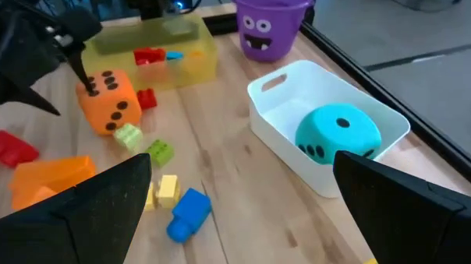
Query: The blue block at (x=192, y=209) is the target. How far do I shift sideways and vertically to align? Give it in m. Use a full sentence.
Result: Depth aside, aligning with the blue block at (x=192, y=209) needs a move of 0.050 m left and 0.148 m down.
Query: Question for the scene: gripper goes 0.094 m ahead in its facing direction — is the die at (x=338, y=128) still beyond it? Write 1 for yes and 0 for no.
Result: 1
Query: find the forward offset of the blue block at (x=192, y=209) from the fingertips along the gripper's pointing direction
Give it in m. Use a full sentence.
Result: Along where the gripper points, the separation between its tips and the blue block at (x=192, y=209) is 0.151 m.
Query: Could you estimate how far the green block at (x=161, y=150) is from the camera? Give it in m. Use a full sentence.
Result: The depth of the green block at (x=161, y=150) is 0.379 m.
Query: Say whether the arm needs to shift left or right to align with the die at (x=338, y=128). Use a full sentence.
Result: The side of the gripper that the die at (x=338, y=128) is on is the right.
Query: For alignment with the green block at (x=161, y=150), is a rightward move of the end effector required? Write 1 for yes and 0 for no.
Result: 0
